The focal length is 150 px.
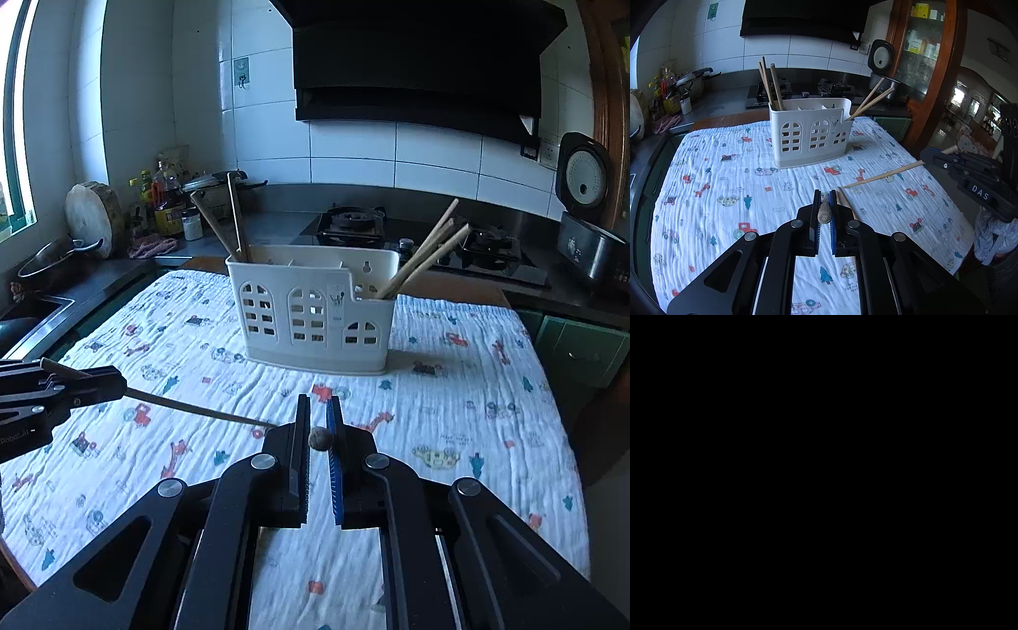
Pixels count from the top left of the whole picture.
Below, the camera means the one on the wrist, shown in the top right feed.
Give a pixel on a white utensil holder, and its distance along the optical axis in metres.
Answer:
(811, 130), 0.306 metres

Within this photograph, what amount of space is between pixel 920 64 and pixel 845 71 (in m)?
0.660

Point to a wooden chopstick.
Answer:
(824, 210)

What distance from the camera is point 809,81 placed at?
107.0cm

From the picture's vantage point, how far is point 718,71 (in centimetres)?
73.2

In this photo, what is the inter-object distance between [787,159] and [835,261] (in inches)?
9.24

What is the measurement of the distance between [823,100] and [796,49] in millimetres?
868

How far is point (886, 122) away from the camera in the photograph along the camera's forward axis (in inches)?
35.34

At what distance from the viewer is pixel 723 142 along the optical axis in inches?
14.82

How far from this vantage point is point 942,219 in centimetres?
27.2

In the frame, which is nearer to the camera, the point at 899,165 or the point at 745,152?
the point at 745,152

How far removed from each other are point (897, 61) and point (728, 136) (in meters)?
1.368

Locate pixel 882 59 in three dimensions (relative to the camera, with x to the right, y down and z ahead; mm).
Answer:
(473, -808, 997)

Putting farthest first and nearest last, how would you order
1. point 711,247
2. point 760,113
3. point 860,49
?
1. point 860,49
2. point 760,113
3. point 711,247

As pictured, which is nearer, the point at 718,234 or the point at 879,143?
the point at 718,234

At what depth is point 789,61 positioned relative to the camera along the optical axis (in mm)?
923

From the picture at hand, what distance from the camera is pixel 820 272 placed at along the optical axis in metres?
0.181

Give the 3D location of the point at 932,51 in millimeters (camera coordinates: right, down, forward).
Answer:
(827, -816, 717)

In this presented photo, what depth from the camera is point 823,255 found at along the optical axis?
8.06 inches
